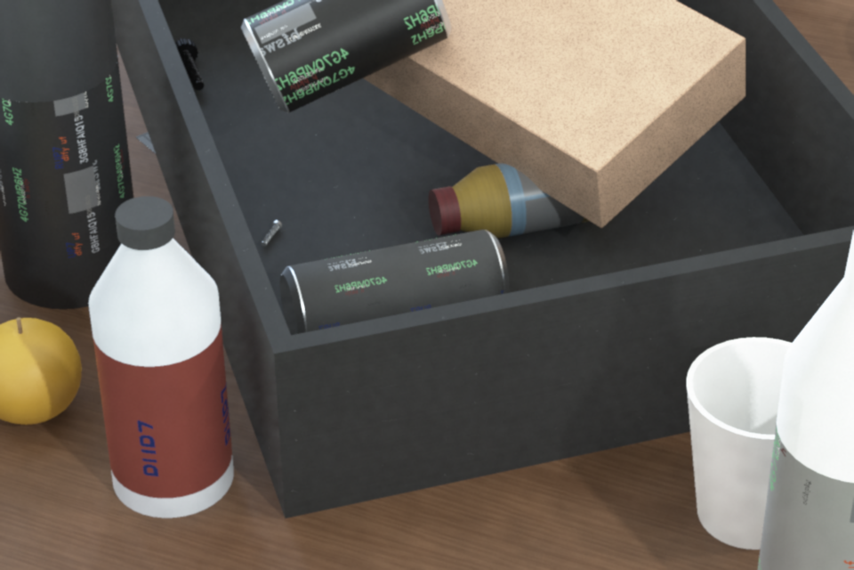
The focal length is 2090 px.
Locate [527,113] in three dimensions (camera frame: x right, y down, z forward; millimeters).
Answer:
(63, -108, 1315)

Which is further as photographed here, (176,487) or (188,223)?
(188,223)

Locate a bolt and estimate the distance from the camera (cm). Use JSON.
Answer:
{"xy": [189, 61], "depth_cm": 152.3}

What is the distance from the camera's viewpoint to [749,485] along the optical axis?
3.652ft

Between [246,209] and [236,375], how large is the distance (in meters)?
0.174

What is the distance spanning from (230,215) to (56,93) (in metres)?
0.131

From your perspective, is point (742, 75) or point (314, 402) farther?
point (742, 75)

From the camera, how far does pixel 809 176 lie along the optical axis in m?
1.348

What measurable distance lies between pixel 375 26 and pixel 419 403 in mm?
282

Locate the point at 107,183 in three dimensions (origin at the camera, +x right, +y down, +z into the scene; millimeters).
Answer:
(-196, -62, 1282)

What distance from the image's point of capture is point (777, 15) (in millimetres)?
1367

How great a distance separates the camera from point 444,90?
1354 mm

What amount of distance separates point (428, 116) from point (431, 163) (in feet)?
0.183

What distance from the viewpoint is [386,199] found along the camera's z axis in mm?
1409

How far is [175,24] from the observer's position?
1.590 m

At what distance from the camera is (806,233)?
136.9 cm

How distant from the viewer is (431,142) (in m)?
1.462

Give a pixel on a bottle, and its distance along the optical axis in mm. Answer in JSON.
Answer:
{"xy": [161, 369], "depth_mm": 1107}

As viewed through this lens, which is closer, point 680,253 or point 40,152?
point 40,152
